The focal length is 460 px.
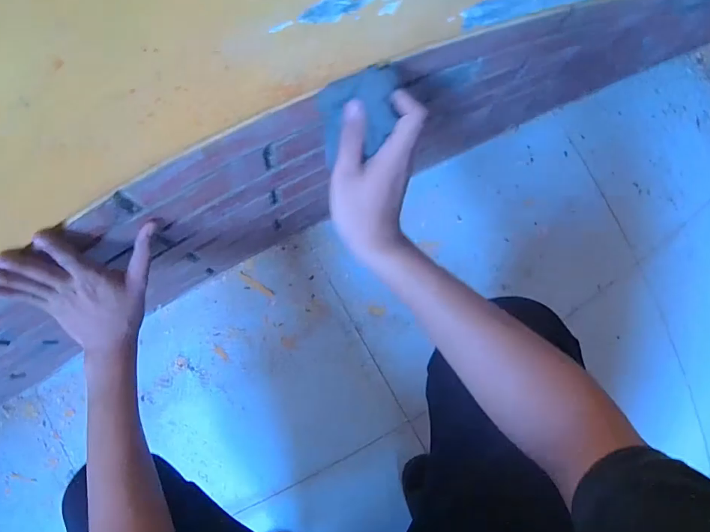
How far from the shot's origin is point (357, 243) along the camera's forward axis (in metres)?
0.406

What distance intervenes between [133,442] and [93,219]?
21.3cm

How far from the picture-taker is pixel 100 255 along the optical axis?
39.4 centimetres

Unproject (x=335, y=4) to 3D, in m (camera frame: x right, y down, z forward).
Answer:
(-0.012, -0.166, 0.259)

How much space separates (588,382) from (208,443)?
62.5 cm

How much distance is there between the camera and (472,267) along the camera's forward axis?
2.687 feet

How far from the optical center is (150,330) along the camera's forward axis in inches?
29.20

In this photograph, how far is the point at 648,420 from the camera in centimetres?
77.2

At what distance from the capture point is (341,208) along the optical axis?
400 mm

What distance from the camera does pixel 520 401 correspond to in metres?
0.370

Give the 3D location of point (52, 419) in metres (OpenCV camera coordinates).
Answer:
(-0.575, 0.287, 0.702)

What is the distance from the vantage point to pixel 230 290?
0.769 meters

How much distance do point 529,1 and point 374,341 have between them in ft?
1.899

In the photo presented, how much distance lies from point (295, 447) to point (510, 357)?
494 millimetres

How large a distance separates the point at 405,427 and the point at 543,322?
380mm

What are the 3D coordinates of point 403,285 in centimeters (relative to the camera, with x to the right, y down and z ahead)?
(4.3, 1.7, 41.0)

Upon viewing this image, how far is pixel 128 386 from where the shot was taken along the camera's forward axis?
0.407 meters
